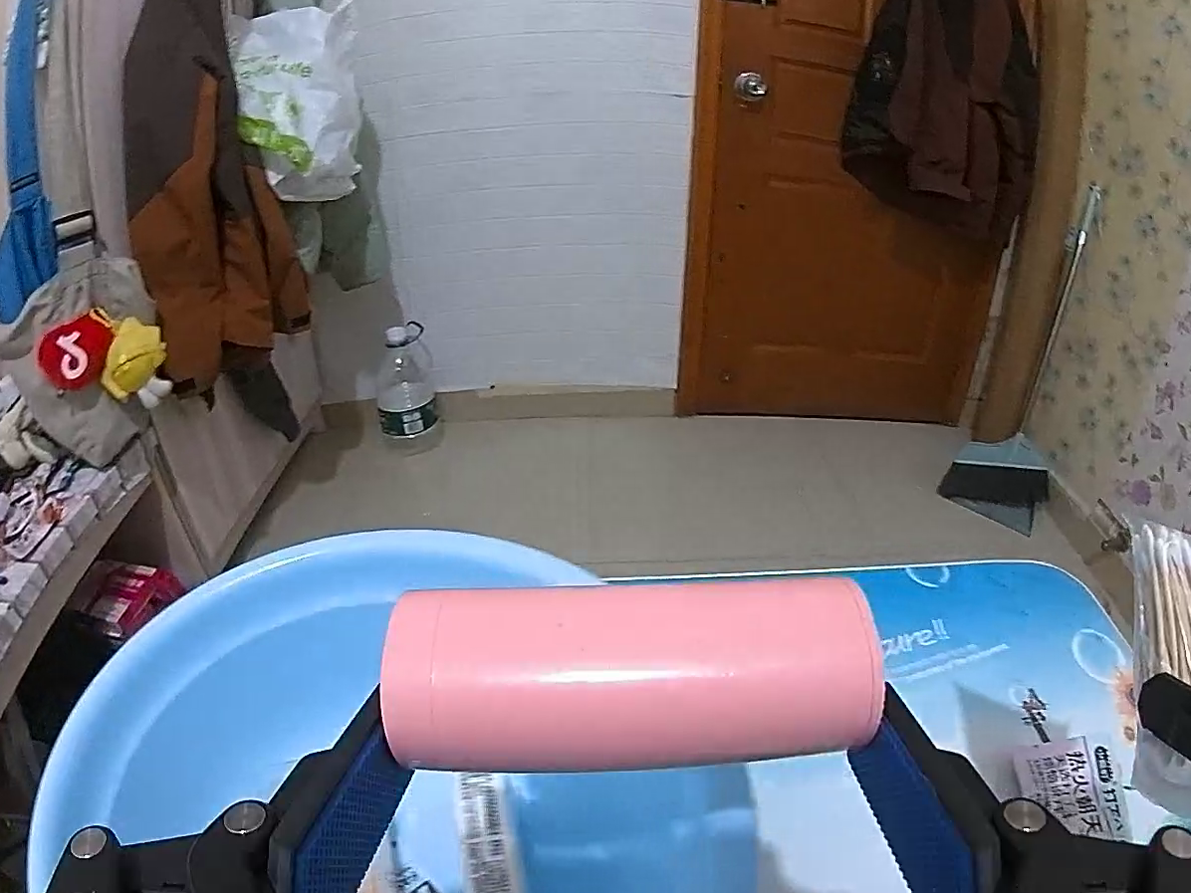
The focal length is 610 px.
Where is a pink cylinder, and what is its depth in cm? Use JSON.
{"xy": [676, 673], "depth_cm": 9.4}
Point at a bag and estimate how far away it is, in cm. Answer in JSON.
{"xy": [289, 57], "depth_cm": 66.9}
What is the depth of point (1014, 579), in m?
0.385
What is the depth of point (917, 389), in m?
1.658
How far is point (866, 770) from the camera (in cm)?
10.0
